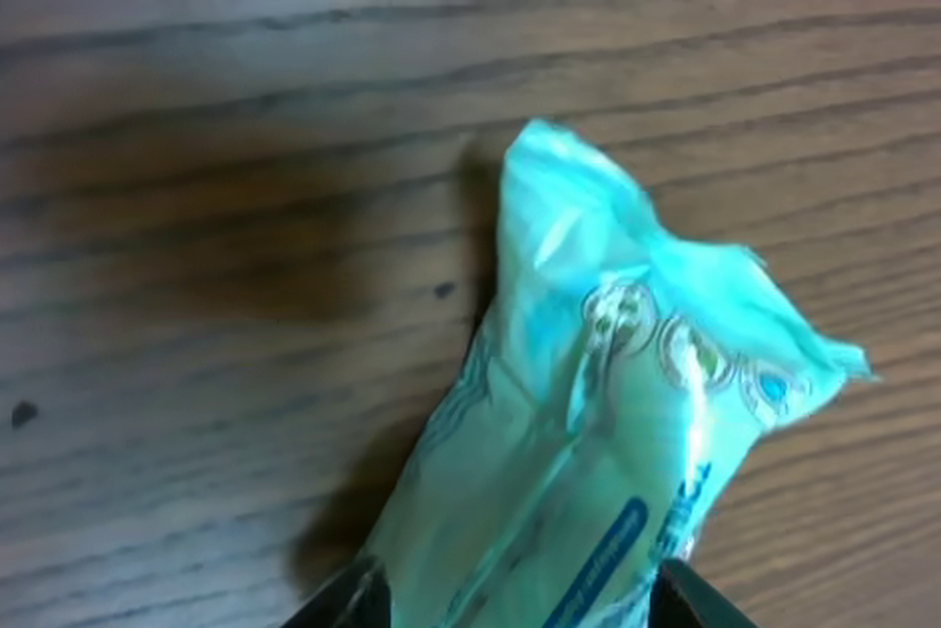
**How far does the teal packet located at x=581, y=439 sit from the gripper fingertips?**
2.8 centimetres

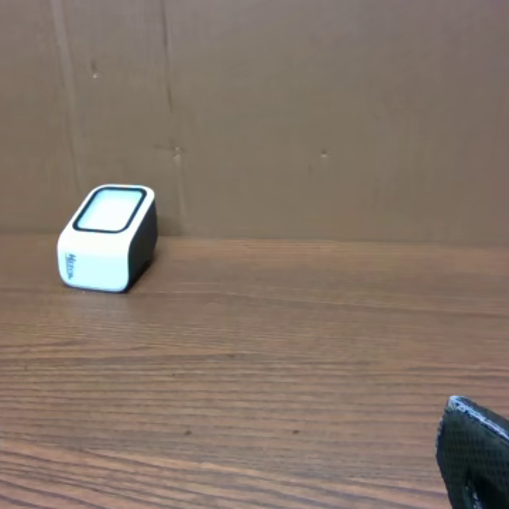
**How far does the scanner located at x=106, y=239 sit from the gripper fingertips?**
43.1 centimetres

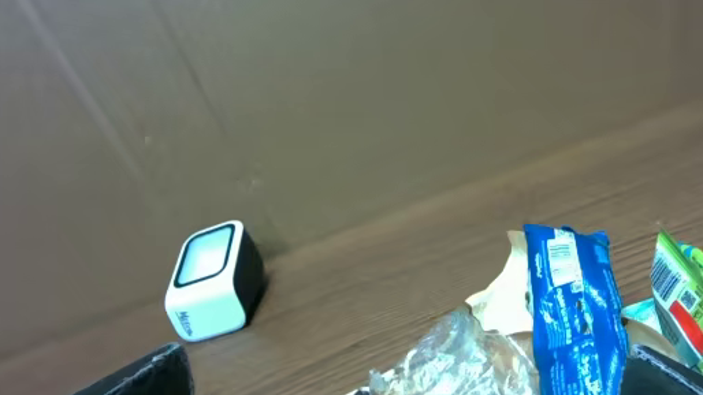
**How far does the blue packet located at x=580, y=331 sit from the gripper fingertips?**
18.2 centimetres

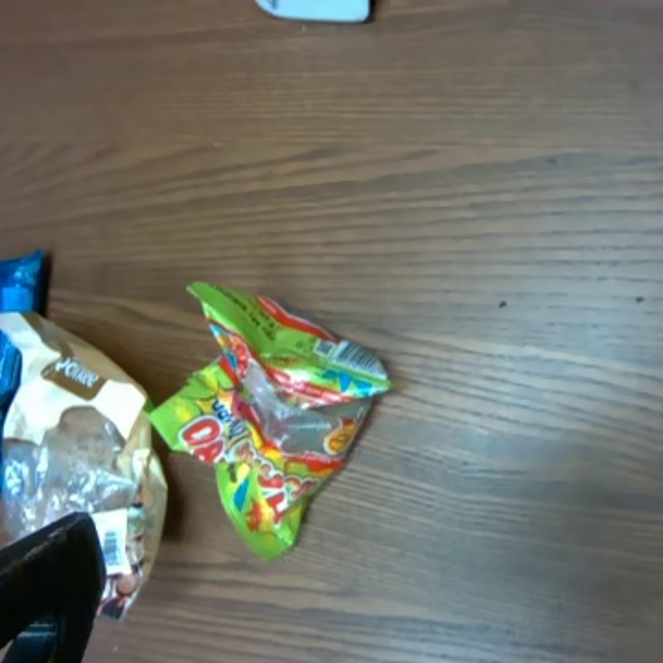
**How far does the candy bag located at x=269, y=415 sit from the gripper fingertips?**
26.1 centimetres

